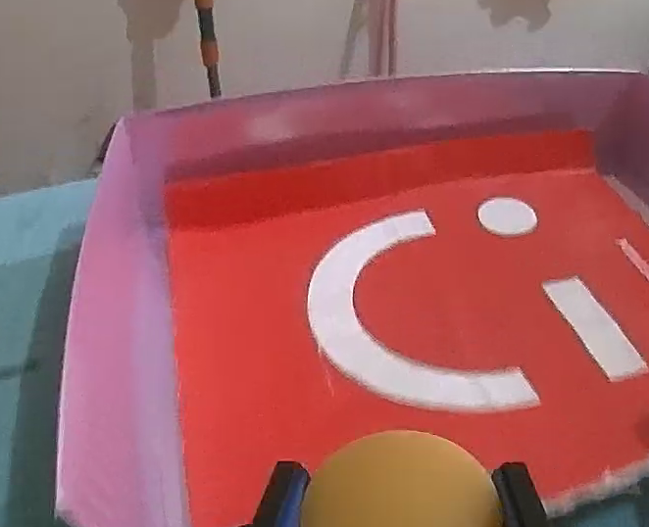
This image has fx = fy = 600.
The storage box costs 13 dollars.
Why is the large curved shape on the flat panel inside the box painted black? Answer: The large curved shape is white, not black.
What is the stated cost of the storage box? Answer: 13 dollars
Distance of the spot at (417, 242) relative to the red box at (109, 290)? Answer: 155 millimeters
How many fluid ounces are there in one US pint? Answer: 16 fluid ounces
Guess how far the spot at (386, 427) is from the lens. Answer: 211 millimeters
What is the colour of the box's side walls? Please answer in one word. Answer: Pink
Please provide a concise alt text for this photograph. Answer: A rounded object sits at the near edge of the view, before an open box whose base bears a curved letter-like shape, a dot and a bar.
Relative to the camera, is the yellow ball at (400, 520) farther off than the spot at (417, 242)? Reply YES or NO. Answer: NO
